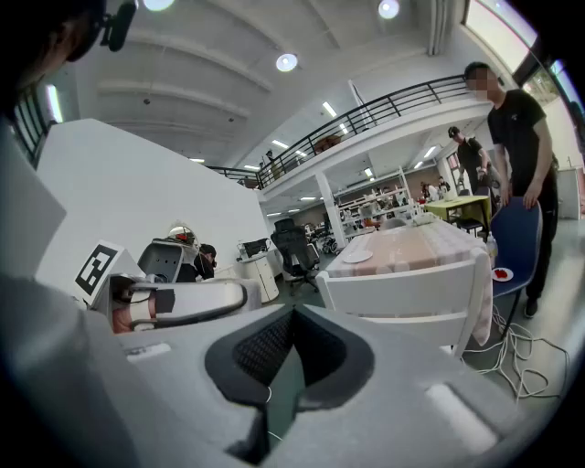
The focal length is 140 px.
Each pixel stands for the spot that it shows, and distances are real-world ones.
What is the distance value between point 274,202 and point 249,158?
2.30 meters

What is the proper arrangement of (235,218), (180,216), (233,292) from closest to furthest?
(233,292) → (180,216) → (235,218)

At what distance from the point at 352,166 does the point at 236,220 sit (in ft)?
12.85

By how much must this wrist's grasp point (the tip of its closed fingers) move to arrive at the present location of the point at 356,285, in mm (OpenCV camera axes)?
(156, 68, 193)

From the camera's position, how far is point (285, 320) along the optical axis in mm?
87

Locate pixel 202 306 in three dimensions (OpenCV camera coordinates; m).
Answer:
(-0.074, 0.058, 0.092)

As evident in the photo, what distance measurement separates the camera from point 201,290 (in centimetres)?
10.0

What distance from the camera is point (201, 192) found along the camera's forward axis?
2.00 m

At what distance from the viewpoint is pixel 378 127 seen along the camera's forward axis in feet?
8.39

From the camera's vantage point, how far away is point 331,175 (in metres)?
4.41

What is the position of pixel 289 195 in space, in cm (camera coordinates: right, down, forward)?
(-18.3, -149.6, 509.9)

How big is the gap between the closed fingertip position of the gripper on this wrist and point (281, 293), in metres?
2.31

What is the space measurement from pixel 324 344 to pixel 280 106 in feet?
18.01

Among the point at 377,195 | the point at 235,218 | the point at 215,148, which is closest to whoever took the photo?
the point at 235,218

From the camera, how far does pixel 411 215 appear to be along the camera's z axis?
2.72 meters

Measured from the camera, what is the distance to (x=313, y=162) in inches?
143.63

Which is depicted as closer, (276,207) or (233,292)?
(233,292)

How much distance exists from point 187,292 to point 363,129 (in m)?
4.57

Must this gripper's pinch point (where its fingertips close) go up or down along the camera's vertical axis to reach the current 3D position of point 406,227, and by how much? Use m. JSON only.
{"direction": "up", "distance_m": 0.109}

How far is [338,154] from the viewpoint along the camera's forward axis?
333.1 centimetres

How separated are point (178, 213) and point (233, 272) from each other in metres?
1.19

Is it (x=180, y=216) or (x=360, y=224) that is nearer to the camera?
(x=180, y=216)

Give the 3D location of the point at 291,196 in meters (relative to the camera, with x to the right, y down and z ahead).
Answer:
(-0.119, -1.488, 5.328)

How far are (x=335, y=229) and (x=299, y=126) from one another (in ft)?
13.16

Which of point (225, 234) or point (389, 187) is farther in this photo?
point (389, 187)

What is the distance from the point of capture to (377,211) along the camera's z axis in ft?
10.53

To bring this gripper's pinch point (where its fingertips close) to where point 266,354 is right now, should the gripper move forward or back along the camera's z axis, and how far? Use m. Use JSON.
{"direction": "back", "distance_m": 0.039}
